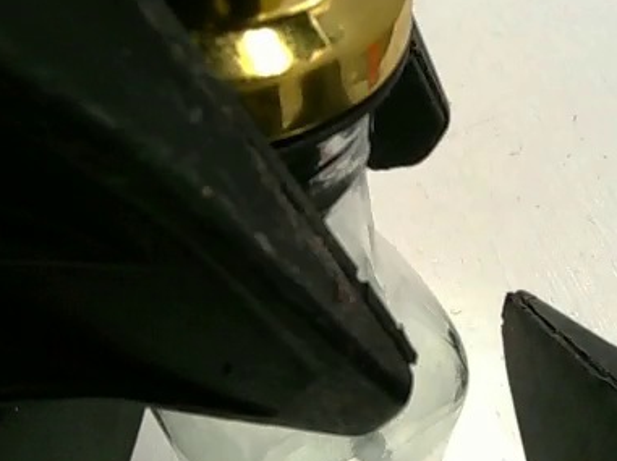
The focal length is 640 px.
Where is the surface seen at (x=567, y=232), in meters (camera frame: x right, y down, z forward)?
(0.173, 0.001, 0.410)

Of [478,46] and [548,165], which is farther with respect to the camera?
[478,46]

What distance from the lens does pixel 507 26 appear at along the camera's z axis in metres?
0.488

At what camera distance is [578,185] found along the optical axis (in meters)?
0.425

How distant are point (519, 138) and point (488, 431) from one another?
20.6 centimetres

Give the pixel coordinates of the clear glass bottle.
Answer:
(326,460)

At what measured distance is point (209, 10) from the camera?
0.051 meters

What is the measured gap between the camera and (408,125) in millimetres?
93

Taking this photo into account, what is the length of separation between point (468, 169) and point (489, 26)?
13.4 centimetres

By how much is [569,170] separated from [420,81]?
38.3 centimetres

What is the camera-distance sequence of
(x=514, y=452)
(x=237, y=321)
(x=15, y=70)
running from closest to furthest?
(x=15, y=70)
(x=237, y=321)
(x=514, y=452)

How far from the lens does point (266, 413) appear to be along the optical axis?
6.6 cm

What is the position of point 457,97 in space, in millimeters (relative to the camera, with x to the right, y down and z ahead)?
(109, -97, 458)

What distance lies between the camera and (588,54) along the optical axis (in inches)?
18.72

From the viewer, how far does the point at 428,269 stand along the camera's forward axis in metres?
0.400

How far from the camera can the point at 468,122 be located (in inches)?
17.66

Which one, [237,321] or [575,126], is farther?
[575,126]
